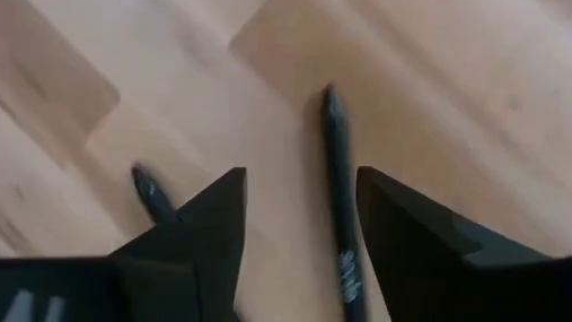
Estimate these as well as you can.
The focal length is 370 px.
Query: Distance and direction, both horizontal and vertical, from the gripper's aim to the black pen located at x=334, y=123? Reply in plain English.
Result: About 15mm right and 4mm up.
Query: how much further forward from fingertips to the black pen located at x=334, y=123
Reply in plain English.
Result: 39mm forward.
